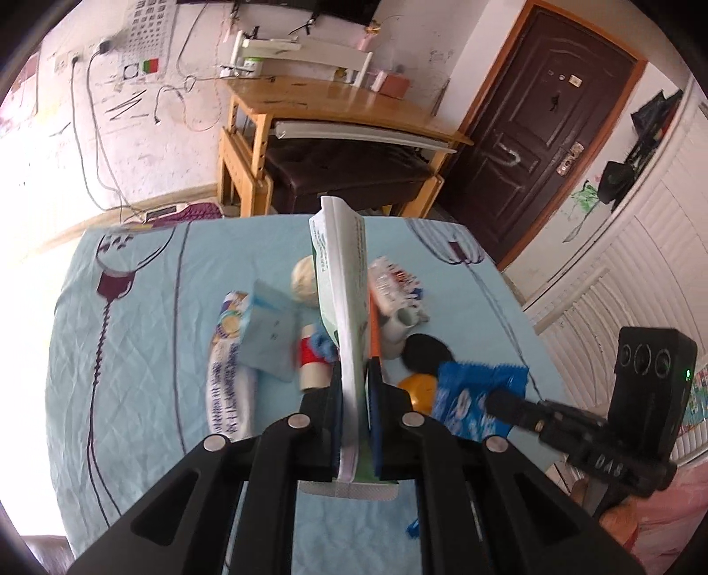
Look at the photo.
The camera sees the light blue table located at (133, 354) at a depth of 16.2 cm.
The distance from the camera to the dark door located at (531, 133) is 122.8 cm.
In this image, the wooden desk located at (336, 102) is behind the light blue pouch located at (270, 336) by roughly 62.1 cm.
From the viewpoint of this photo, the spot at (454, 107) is 152.8 cm away.
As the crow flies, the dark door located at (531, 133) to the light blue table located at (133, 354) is 203.5 cm.
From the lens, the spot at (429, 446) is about 6.7 cm away.
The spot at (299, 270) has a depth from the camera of 21.7 cm.
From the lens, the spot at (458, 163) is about 176.6 cm away.
